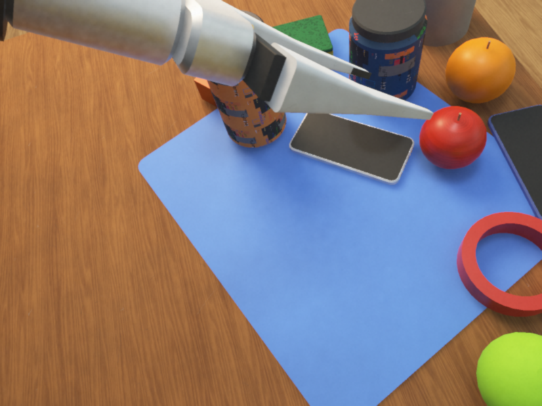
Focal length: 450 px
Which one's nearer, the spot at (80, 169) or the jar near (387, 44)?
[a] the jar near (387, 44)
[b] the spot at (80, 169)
[a]
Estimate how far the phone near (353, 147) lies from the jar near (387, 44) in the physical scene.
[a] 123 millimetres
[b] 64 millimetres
[a]
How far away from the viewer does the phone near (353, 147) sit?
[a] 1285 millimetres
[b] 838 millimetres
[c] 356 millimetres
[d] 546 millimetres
[d]
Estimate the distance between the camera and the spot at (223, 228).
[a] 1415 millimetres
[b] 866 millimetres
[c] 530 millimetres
[c]
